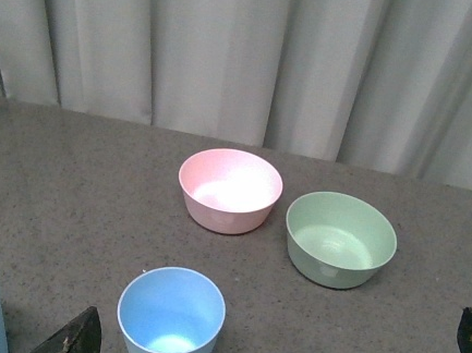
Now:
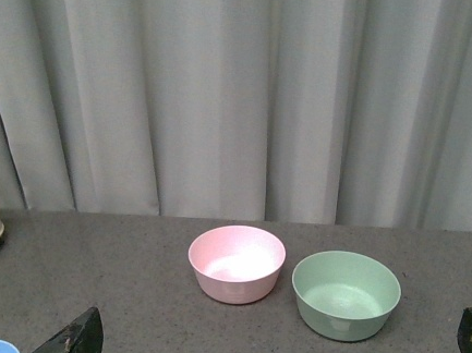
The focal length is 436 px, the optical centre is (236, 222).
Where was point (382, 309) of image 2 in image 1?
[373, 262]
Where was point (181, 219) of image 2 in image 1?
[174, 133]
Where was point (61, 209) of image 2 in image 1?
[43, 103]
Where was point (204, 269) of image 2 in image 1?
[193, 192]
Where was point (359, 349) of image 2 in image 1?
[343, 297]
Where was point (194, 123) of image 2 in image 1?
[202, 26]
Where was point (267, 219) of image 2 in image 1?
[266, 146]
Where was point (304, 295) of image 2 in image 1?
[296, 235]
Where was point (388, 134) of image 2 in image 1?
[412, 73]
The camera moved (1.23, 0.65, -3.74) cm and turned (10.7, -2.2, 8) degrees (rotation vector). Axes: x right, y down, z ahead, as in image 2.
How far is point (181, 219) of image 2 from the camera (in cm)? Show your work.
Match in image 1: (174, 133)
Lens distortion: small
Corrected for the turn = (174, 133) rotated by (-10.7, 2.2, -8) degrees = (186, 224)
Parallax in x = 186 − 181 = 5 px, too small to triangulate
Estimated depth ≈ 69.4 cm
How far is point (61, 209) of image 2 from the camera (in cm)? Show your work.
Match in image 1: (43, 103)
Lens distortion: small
Corrected for the turn = (43, 103) rotated by (-10.7, 2.2, -8) degrees = (59, 213)
Parallax in y = 213 − 209 = 4 px, too small to triangulate
Estimated depth ≈ 71.8 cm
